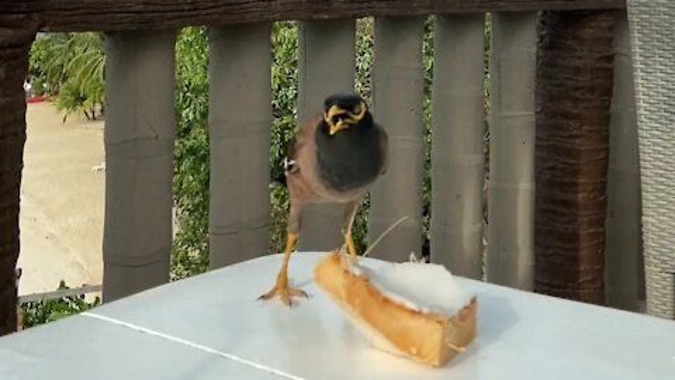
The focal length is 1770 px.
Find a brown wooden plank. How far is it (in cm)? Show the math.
Position in the image: (571, 152)
Edges: (568, 296), (577, 11)
Span in pixels = sqrt((577 - 568)^2 + (296 - 11)^2) = 285 px
Actual span ≈ 58.4 cm
Distance = focal length * actual span / span in pixels = 1770 * 58.4 / 285 = 362.7 cm
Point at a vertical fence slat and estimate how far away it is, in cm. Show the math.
Position in the image: (625, 186)
Edges: (622, 11), (625, 307)
Span in pixels = sqrt((625 - 622)^2 + (307 - 11)^2) = 296 px
Actual span ≈ 63.7 cm
Distance = focal length * actual span / span in pixels = 1770 * 63.7 / 296 = 380.9 cm
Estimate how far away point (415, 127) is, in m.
3.19
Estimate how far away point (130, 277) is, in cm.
270.9
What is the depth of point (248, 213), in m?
2.84
